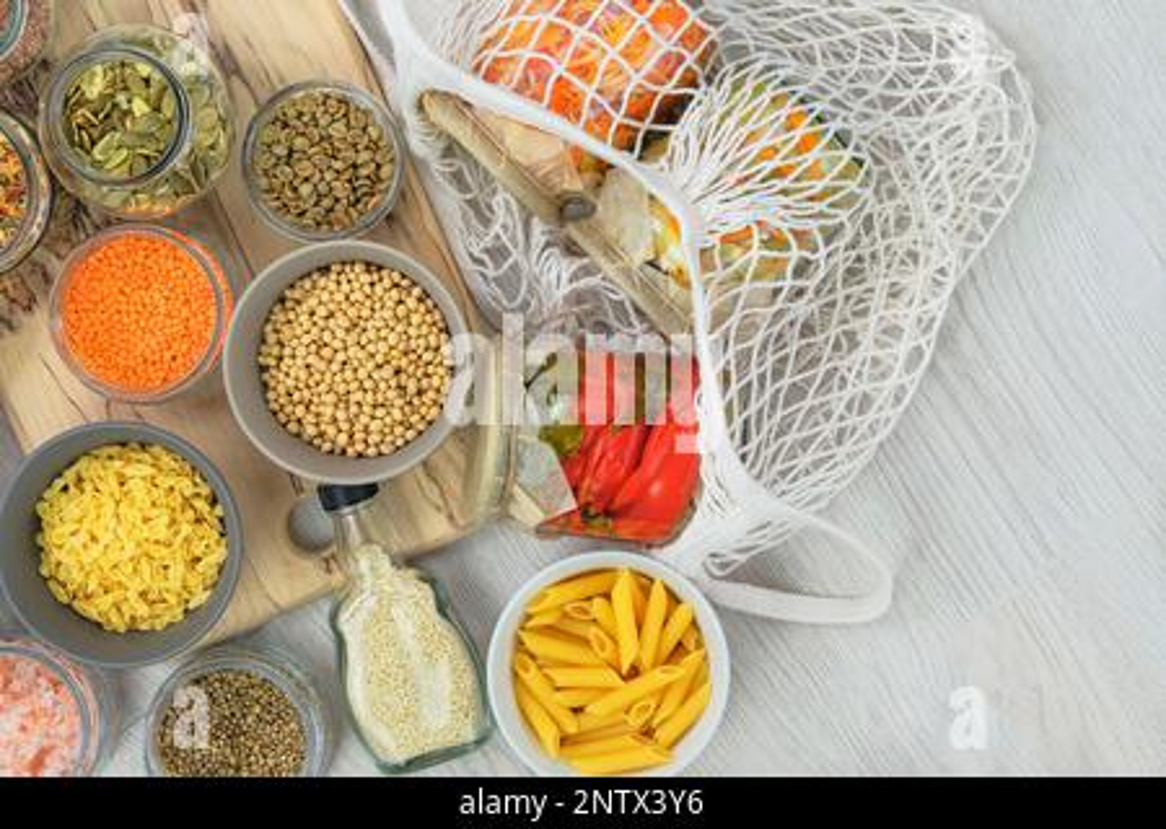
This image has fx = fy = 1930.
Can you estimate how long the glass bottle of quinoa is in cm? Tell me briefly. 15.1 centimeters, roughly.
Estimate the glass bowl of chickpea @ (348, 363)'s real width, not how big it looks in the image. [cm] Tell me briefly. Best guess: 12.4 centimeters.
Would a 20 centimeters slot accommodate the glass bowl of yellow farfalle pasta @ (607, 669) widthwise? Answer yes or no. Yes.
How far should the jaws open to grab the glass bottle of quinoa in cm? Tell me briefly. Best guess: 6.6 centimeters.
